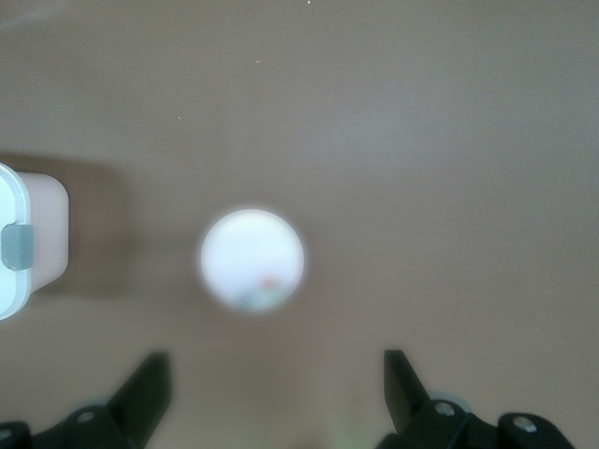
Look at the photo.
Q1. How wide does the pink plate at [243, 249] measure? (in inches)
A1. 7.2 in.

